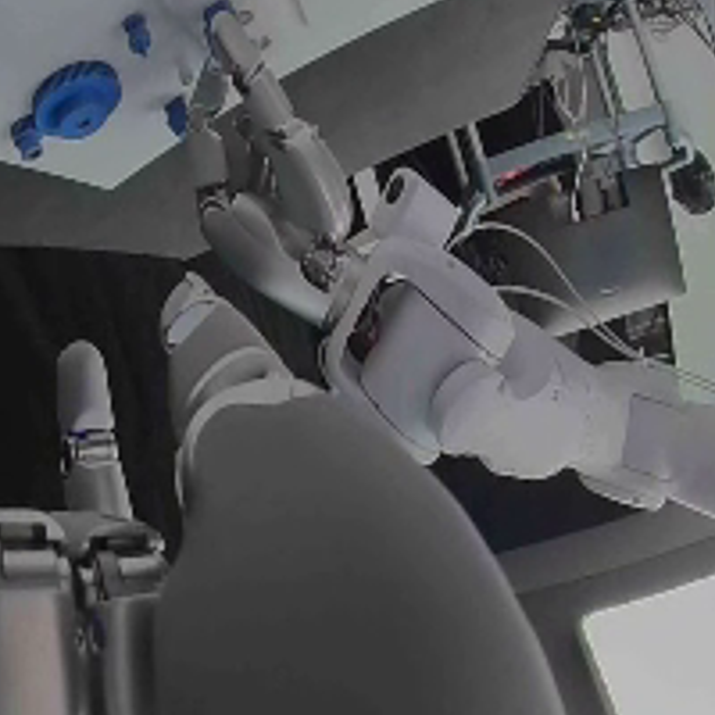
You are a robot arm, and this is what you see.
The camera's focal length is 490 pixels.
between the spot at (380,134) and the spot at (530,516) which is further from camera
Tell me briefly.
Looks like the spot at (530,516).
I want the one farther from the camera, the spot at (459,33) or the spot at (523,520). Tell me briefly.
Farther: the spot at (523,520)
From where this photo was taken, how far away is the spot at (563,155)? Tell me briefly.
Roughly 143 centimetres from the viewpoint.
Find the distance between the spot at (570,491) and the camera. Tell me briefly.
About 280 centimetres.
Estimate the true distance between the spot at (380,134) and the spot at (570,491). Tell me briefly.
261 centimetres or so.
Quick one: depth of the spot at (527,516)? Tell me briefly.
About 279 centimetres.
